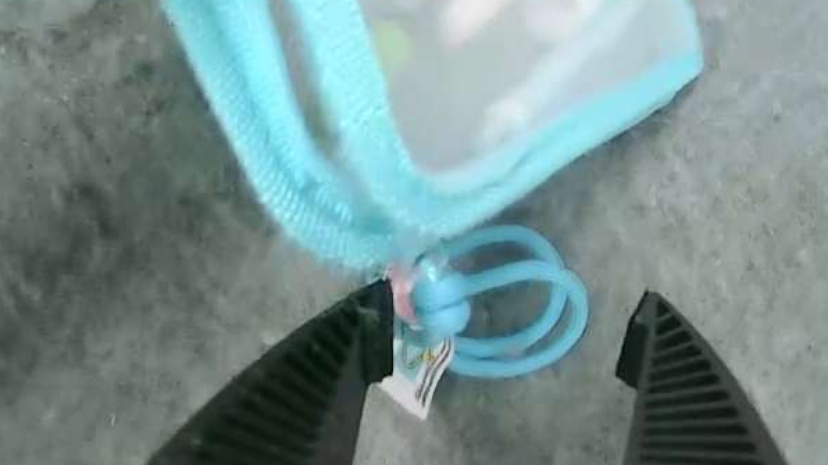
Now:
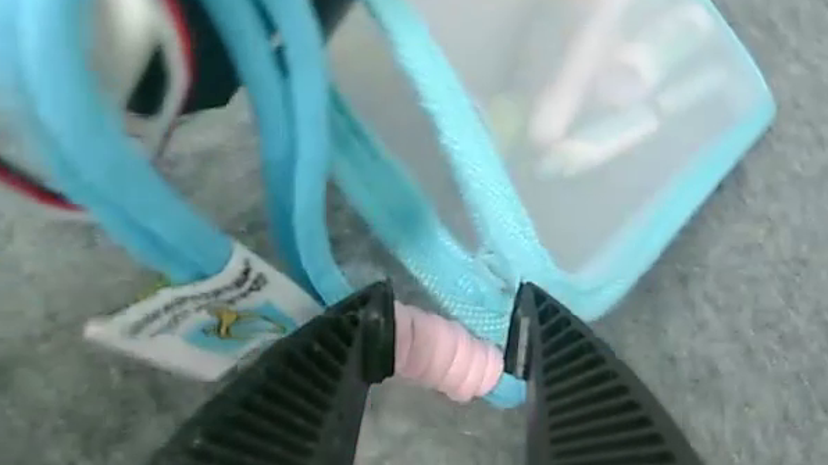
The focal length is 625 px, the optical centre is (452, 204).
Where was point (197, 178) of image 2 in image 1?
out of view
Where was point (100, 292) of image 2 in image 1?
[36, 114]
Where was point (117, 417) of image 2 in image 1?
[61, 241]
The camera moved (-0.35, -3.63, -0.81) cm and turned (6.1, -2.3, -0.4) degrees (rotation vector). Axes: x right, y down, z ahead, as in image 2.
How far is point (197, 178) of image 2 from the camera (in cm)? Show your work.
In image 1: out of view, so can't triangulate
Estimated depth ≈ 22.1 cm
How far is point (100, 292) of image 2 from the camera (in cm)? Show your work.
In image 1: (36, 114)
Lens distortion: small
With the camera's turn undone = (36, 114) rotated by (-6.1, 2.3, 0.4) degrees = (75, 180)
Shift in y = 180 − 292 = -112 px
Pixels from centre = 180 − 204 = -24 px
Depth = (focal length × move down − pixels from centre × move ahead) ÷ shift = (625 × (-3.63) − (-24) × (-0.81)) ÷ (-112) = (-2268.75 − 19.44) ÷ (-112) = -2288.19 ÷ (-112) = 20.4 cm
